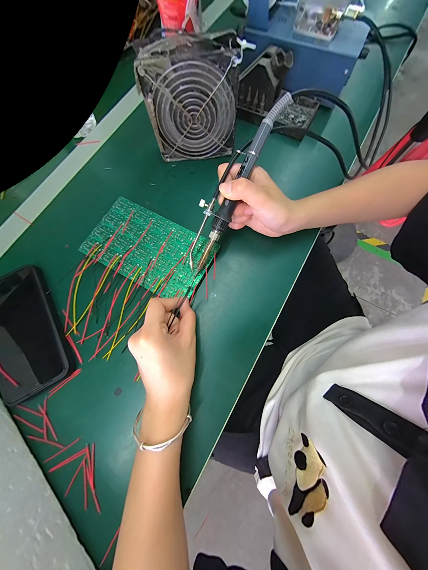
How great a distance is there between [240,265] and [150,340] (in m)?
0.158

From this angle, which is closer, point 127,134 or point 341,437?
point 341,437

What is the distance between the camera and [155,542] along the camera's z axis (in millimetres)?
153

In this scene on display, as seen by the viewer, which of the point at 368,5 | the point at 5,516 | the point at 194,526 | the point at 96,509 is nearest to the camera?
the point at 5,516

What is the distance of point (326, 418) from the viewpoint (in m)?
0.196

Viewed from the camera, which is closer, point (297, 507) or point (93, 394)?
point (297, 507)

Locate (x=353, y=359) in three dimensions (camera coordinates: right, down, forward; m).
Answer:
(0.177, 0.094, 0.234)

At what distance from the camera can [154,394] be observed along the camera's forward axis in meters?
0.189

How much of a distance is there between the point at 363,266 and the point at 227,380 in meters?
1.177

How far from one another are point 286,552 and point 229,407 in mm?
125

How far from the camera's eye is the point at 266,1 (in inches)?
10.36

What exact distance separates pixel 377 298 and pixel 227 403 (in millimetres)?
1167

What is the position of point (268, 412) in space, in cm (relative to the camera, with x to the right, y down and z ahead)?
(9.8, 22.9, 33.0)

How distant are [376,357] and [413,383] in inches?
1.95

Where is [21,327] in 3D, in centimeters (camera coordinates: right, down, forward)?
(-31.4, 7.0, 30.2)

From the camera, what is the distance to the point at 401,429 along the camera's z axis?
155 millimetres

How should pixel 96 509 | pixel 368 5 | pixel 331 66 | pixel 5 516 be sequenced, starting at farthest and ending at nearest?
pixel 368 5 > pixel 331 66 > pixel 96 509 > pixel 5 516

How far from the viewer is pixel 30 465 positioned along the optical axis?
20.2cm

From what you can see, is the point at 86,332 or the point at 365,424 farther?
the point at 86,332

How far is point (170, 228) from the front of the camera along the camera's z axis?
0.881 ft

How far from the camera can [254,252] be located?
271 millimetres

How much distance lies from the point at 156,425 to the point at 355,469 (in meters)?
0.179

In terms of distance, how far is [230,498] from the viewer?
84.7cm
